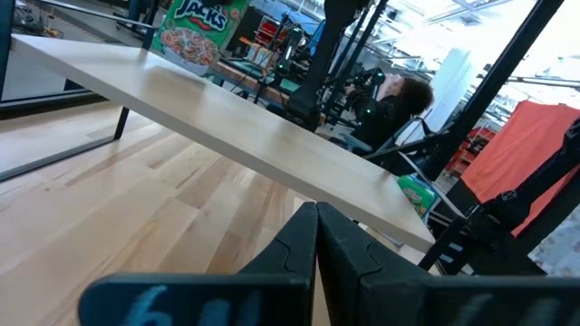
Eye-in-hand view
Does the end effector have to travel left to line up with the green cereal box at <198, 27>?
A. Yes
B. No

A.

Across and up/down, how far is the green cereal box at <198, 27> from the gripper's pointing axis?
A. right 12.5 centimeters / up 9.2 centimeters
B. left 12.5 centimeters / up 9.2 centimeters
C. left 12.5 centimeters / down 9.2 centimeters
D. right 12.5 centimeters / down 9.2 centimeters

B.

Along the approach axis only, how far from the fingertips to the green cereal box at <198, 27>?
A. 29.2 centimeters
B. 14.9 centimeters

A.

